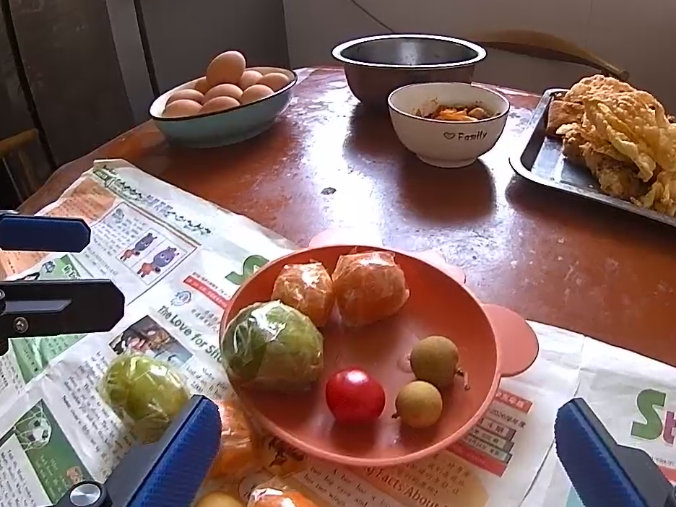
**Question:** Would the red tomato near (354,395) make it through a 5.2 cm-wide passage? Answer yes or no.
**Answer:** yes

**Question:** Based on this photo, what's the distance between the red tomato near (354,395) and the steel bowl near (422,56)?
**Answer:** 51.7 cm

